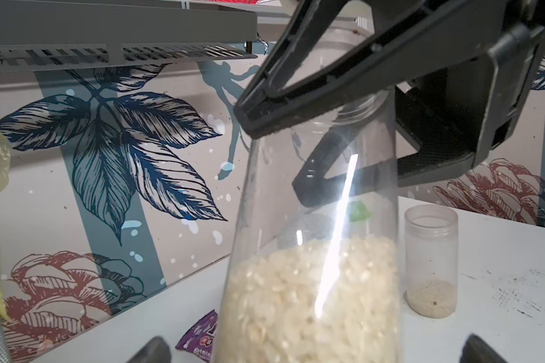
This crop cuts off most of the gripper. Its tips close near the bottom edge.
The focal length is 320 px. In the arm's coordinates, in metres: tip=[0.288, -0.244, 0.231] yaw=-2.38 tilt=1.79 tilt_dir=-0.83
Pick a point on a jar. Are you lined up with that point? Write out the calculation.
Jar: pixel (309, 346)
Going straight down, the gripper lands at: (312, 348)
Offset right in the picture ≈ 0.002 m
Offset up in the picture ≈ -0.018 m
Picture right, in the arm's axes = (cos(yaw), sin(yaw)) = (cos(-2.38), sin(-2.38)) = (-0.724, -0.690)
Picture up, in the arm's axes = (-sin(yaw), cos(yaw)) = (0.690, -0.724)
Move = offset right · picture right + offset up · picture up = 0.002 · (-0.724, -0.690) + (-0.018) · (0.690, -0.724) = (-0.014, 0.012) m
Target = tip + move = (0.288, -0.244) + (-0.014, 0.012) = (0.274, -0.232) m
Distance to move = √((-0.014)² + 0.012²) = 0.018 m
Lined up (within 0.02 m)? 0.018 < 0.02, so yes
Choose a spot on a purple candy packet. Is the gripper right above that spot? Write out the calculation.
Purple candy packet: pixel (196, 342)
Going straight down, the gripper lands at: (312, 348)
Offset right in the picture ≈ -0.166 m
Offset up in the picture ≈ 0.252 m
Picture right, in the arm's axes = (cos(yaw), sin(yaw)) = (cos(-2.38), sin(-2.38)) = (-0.724, -0.690)
Picture up, in the arm's axes = (-sin(yaw), cos(yaw)) = (0.690, -0.724)
Move = offset right · picture right + offset up · picture up = -0.166 · (-0.724, -0.690) + 0.252 · (0.690, -0.724) = (0.294, -0.068) m
Target = tip + move = (0.288, -0.244) + (0.294, -0.068) = (0.582, -0.312) m
Distance to move = √(0.294² + (-0.068)²) = 0.302 m
Lined up (within 0.02 m)? 0.302 ≥ 0.02, so no
